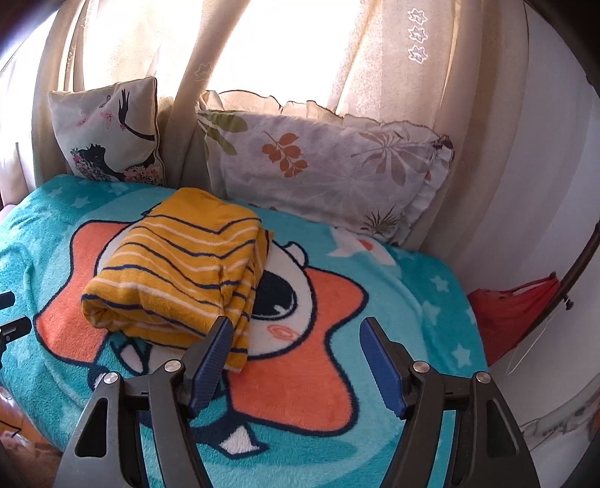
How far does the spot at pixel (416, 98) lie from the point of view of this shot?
roughly 32.2cm
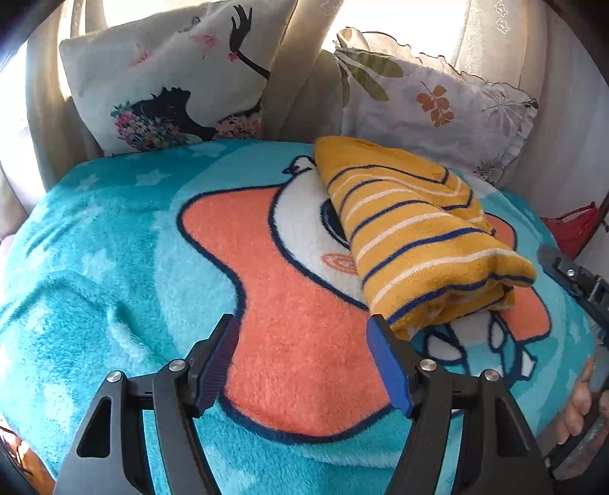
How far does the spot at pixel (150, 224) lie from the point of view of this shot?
roughly 22.2cm
